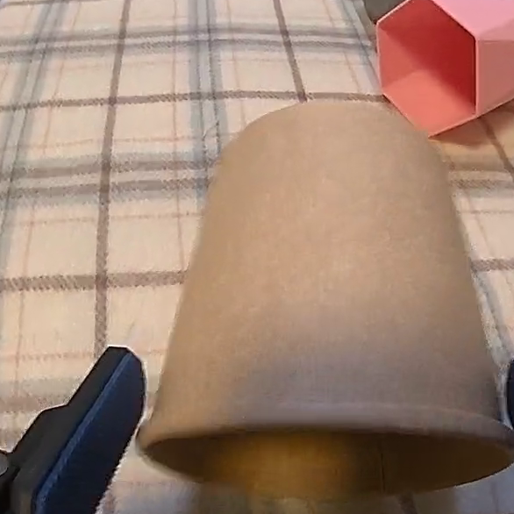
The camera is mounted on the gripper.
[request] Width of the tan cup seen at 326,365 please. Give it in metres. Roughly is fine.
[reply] 0.07 metres
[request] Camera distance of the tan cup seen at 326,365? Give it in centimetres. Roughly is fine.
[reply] 9 centimetres
